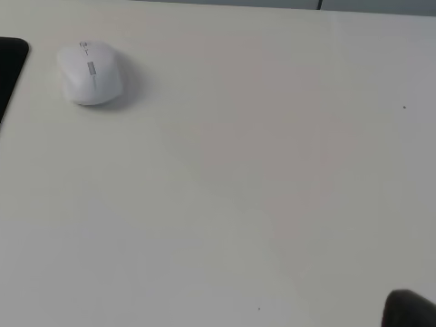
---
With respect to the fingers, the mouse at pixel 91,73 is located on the left.
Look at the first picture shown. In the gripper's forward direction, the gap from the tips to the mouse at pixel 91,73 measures 424 millimeters.
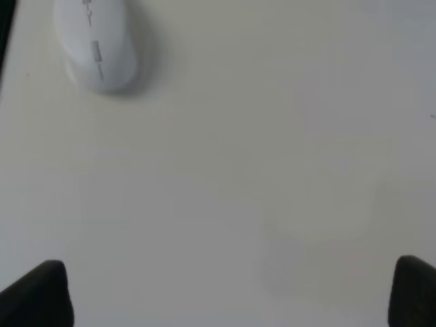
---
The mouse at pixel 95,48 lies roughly 284 millimeters from the fingertips.
